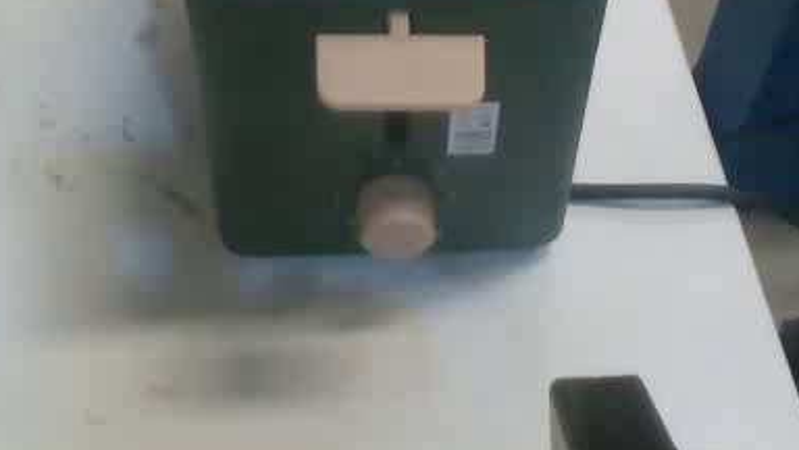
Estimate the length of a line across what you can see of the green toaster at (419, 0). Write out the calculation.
Actual size ~ 12.3 cm
Edge pixels: (188, 0), (606, 0)
Size in the image = 606 - 188 = 418 px
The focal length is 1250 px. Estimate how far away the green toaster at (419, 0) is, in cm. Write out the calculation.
Depth = focal length * actual size / size in the image = 1250 * 12.3 / 418 = 36.8 cm
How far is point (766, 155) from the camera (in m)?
1.088
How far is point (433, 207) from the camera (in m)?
0.444
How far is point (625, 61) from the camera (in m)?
0.551
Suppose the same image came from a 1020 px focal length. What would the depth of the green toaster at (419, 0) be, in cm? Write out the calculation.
Depth = focal length * actual size / size in the image = 1020 * 12.3 / 418 = 30.0 cm
